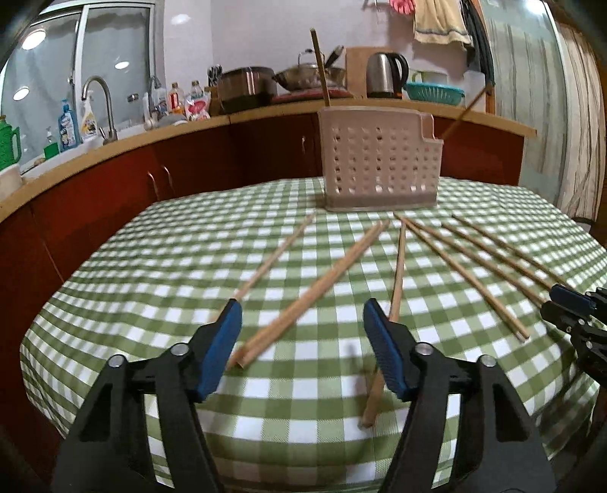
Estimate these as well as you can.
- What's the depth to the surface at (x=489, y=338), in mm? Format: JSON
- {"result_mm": 121}
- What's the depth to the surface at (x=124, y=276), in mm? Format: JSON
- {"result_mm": 221}
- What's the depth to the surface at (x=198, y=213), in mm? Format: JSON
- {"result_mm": 379}
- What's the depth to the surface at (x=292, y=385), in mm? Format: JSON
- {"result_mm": 121}
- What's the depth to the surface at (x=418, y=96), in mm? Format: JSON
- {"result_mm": 752}
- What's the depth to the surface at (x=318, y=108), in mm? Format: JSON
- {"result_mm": 664}
